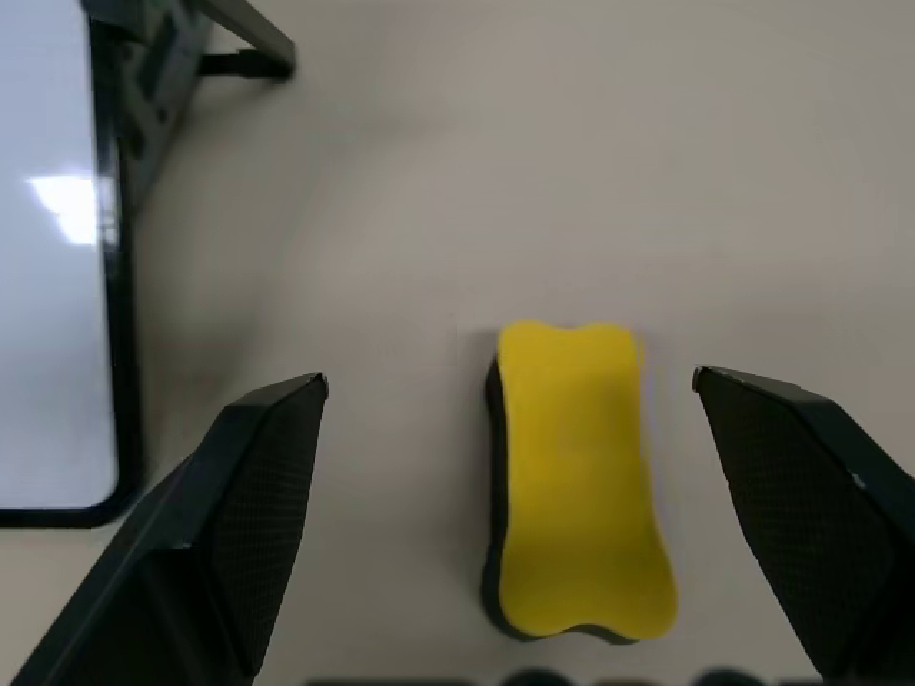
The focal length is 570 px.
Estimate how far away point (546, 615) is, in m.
0.120
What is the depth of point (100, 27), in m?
0.118
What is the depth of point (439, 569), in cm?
13.2
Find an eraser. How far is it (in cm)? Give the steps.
Pixel: (582, 476)
Opposite edges: (579, 631), (585, 325)
Size in pixels = √((585 - 579)² + (631 - 325)²) = 306 px
Physical size ≈ 7.1 cm
Depth = focal length · physical size / size in pixels = 570 · 7.1 / 306 = 13.2 cm
